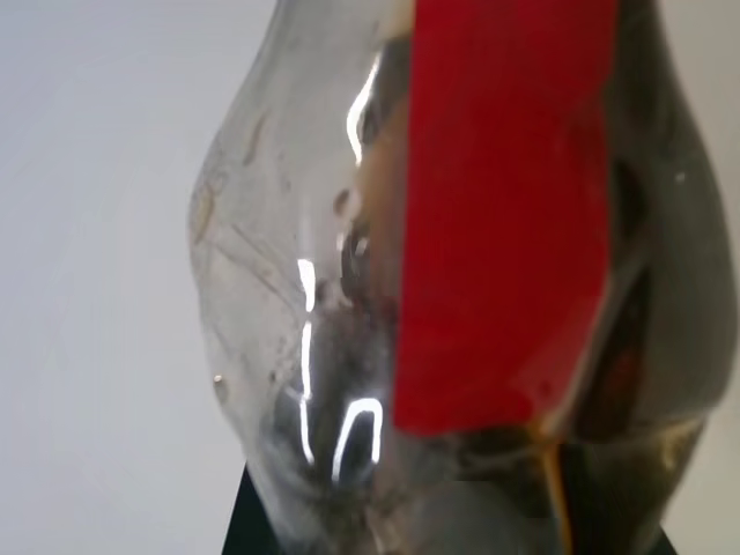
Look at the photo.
How far back from the lens is the spot at (701, 436)? Tell me briefly.
210 millimetres, roughly.

How far back from the lens is the spot at (576, 526)? Tell me briefly.
57 millimetres, roughly.

How far back from the lens is the spot at (117, 278)? Tell me briefly.
306 millimetres, roughly.

How far back from the lens is the spot at (471, 511)? Tell me briefly.
60 millimetres, roughly.

How far back from the lens is the spot at (54, 296)? Tell me briefly.
309 millimetres, roughly.

